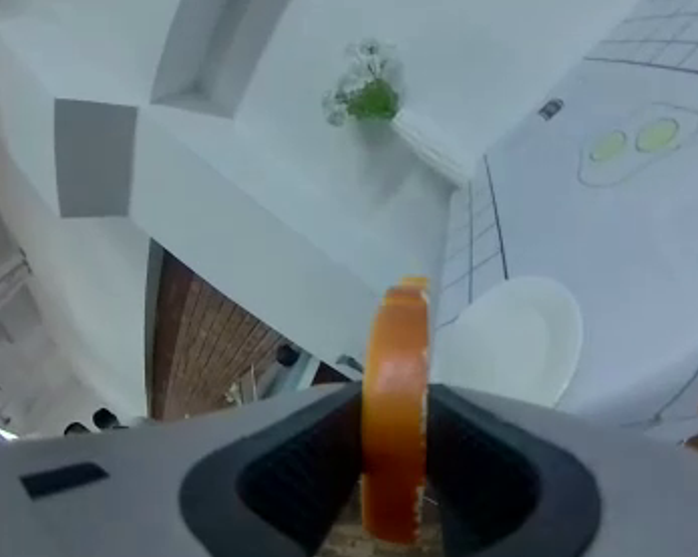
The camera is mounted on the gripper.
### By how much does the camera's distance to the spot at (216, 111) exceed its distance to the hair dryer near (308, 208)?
I don't see the hair dryer anywhere in the frame.

### Is the plate or is the spot at (377, 87) the farther one from the camera?
The spot at (377, 87)

